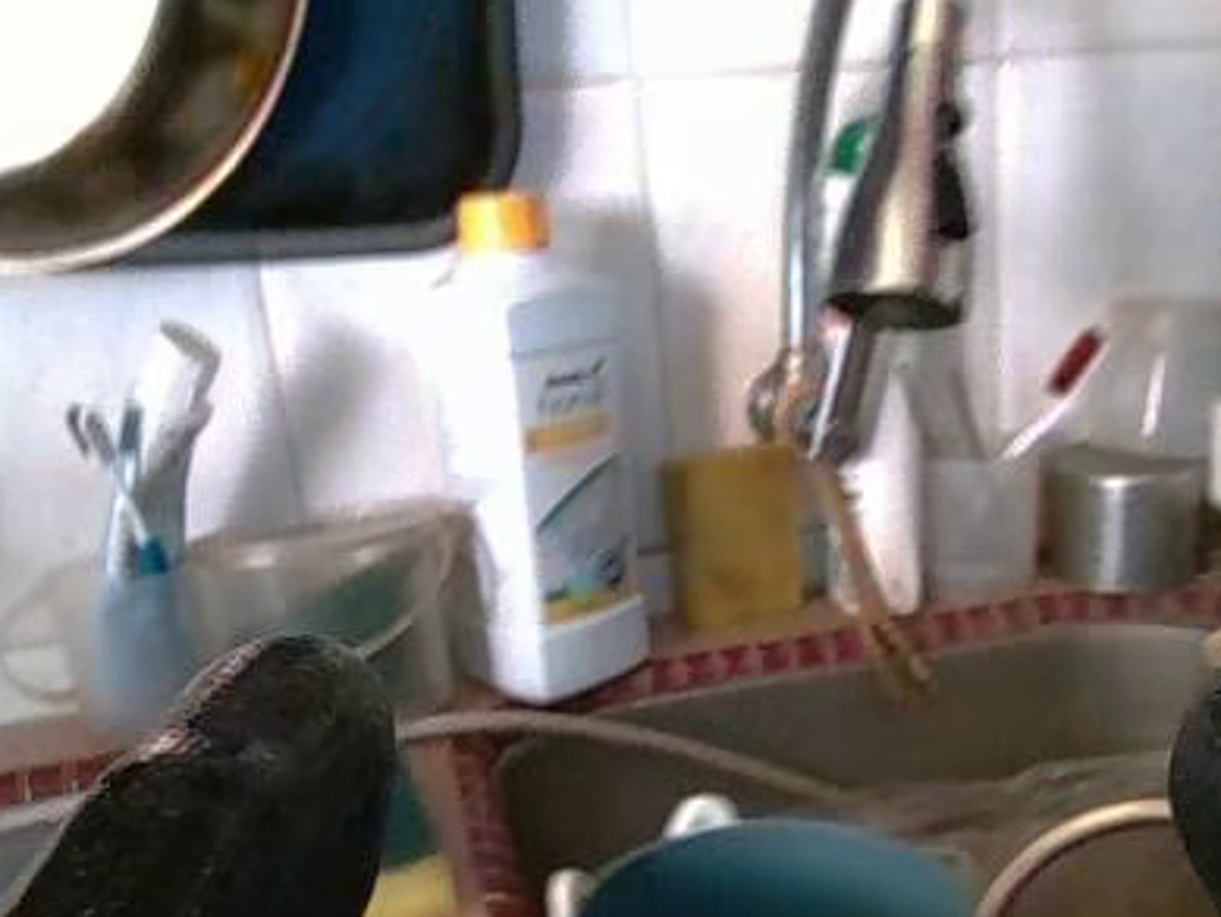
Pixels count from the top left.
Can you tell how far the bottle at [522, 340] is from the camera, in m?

About 0.531 meters.

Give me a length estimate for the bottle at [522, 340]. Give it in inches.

8.7 inches, roughly.

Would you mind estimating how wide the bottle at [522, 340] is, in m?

Maybe 0.075 meters.

